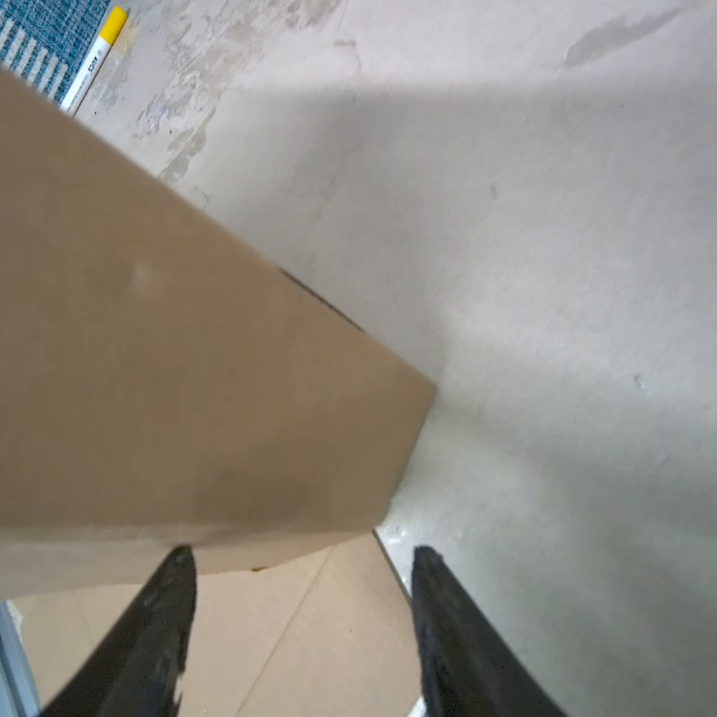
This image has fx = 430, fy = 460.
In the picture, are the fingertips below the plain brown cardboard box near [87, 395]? Yes.
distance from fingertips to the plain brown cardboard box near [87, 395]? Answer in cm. Approx. 6.1 centimetres.
